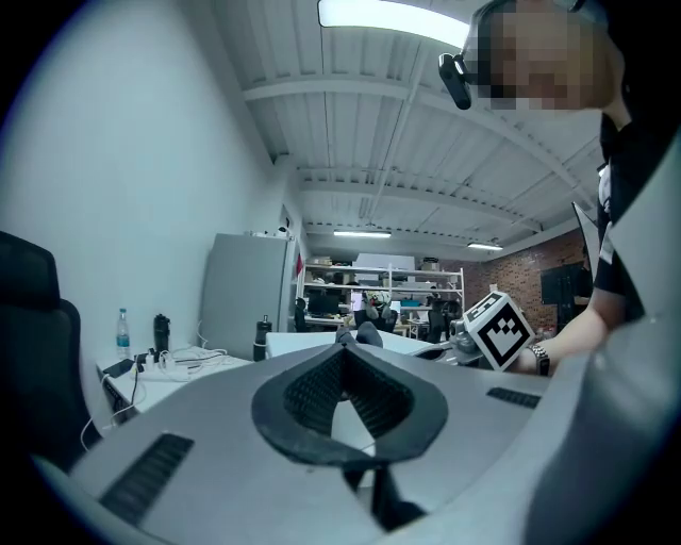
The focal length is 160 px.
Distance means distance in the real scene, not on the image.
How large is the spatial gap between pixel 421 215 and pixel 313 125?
264.0 centimetres

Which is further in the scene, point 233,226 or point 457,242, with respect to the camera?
point 457,242

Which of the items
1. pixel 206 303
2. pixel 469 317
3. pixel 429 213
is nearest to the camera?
pixel 469 317

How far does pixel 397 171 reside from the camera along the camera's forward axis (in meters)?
2.015

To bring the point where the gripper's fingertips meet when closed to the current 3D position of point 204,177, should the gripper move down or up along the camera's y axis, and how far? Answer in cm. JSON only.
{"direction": "up", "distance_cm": 64.7}

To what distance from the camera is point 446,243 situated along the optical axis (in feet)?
12.329

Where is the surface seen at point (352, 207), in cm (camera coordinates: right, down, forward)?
(22.6, -116.8, 306.0)

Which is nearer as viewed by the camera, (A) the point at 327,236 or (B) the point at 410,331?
(B) the point at 410,331

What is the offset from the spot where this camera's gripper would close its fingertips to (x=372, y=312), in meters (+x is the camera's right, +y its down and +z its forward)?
(0.332, 0.445, 1.559)

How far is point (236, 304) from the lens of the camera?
2.777ft

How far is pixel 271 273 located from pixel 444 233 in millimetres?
4244

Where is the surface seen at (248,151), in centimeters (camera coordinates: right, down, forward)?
(-88.3, -109.0, 121.3)

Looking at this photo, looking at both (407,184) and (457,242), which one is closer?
(407,184)

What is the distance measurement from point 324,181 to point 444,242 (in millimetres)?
3354

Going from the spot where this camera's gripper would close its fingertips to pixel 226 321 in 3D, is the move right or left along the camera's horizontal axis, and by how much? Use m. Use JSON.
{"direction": "left", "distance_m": 0.697}

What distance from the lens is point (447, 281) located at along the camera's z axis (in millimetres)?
3912

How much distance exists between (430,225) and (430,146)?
2.210 metres

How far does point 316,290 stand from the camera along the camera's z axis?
405.1cm

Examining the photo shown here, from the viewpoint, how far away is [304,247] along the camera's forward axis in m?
3.799

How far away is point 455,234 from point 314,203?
362.9 centimetres

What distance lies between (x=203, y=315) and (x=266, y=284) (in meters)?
0.463

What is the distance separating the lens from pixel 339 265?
143.25 inches

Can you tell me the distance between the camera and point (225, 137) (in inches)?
34.03

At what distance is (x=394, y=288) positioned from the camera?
11.665ft

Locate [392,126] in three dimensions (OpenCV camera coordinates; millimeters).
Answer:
(546, -1508, 1362)

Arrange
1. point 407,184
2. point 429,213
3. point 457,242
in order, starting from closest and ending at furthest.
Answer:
point 407,184 < point 429,213 < point 457,242

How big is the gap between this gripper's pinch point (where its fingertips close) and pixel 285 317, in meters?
0.878
